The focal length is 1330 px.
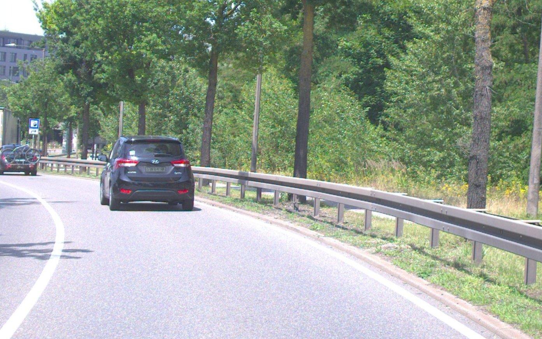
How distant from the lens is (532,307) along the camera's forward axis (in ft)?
37.5

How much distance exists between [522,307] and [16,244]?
947 centimetres

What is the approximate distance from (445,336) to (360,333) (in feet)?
2.28

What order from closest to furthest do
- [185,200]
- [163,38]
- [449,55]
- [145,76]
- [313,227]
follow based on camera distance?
[313,227] → [185,200] → [449,55] → [163,38] → [145,76]

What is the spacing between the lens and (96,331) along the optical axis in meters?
10.7

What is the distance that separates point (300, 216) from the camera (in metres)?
24.3

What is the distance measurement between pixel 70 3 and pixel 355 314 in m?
54.5

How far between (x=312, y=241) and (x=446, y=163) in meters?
24.5

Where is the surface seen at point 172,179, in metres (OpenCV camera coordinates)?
(-2.00, 0.21, 27.17)

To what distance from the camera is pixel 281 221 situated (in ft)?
79.0

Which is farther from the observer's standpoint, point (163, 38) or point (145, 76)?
point (145, 76)

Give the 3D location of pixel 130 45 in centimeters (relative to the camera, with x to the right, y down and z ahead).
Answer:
(-565, -497, 5375)

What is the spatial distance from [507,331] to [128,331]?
3.02 metres

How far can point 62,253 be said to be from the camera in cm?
1762

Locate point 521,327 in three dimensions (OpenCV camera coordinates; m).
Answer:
(1.98, 1.24, 10.50)

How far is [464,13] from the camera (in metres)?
41.8

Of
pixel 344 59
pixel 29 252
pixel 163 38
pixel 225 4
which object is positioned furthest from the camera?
pixel 344 59

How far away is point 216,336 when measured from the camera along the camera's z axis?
10.6m

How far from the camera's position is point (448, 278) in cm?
1369

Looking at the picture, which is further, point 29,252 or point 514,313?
point 29,252

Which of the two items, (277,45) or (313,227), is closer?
(313,227)

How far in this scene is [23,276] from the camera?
14.8 meters

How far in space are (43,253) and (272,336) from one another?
24.9 ft
